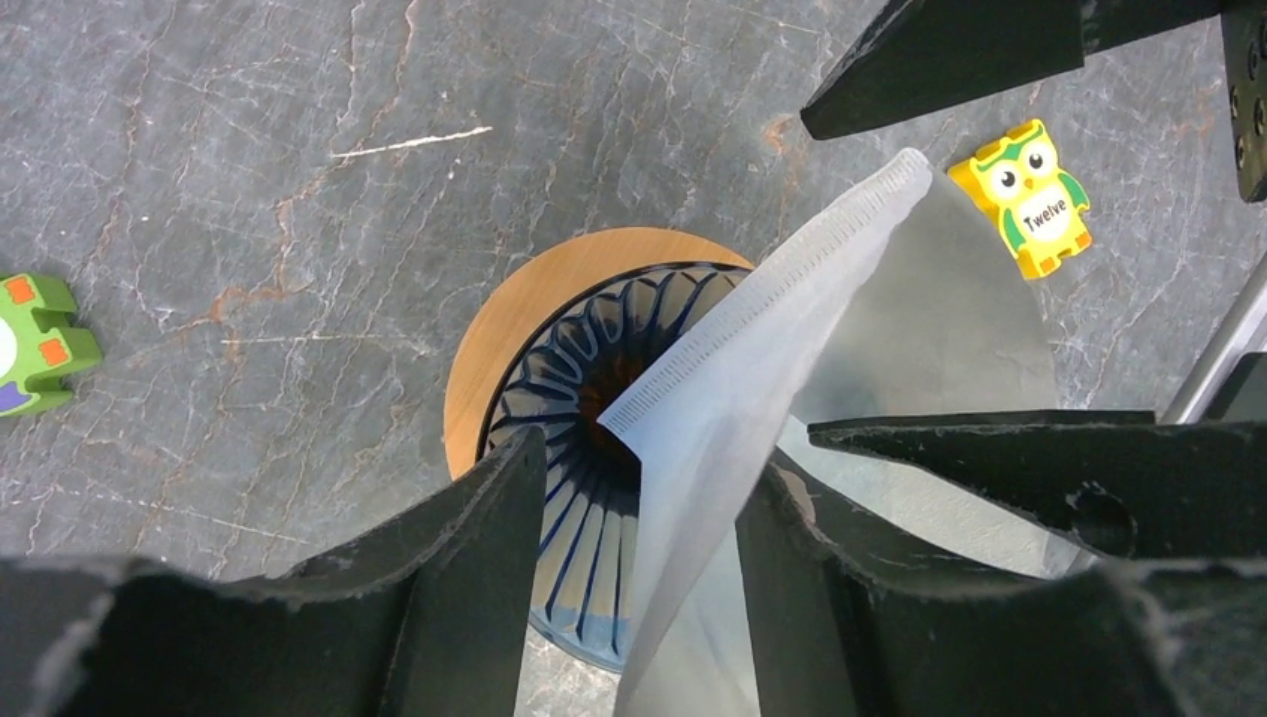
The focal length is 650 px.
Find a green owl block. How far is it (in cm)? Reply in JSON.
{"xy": [50, 350], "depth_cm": 23.6}
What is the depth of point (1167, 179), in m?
0.356
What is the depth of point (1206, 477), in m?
0.063
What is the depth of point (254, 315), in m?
0.267
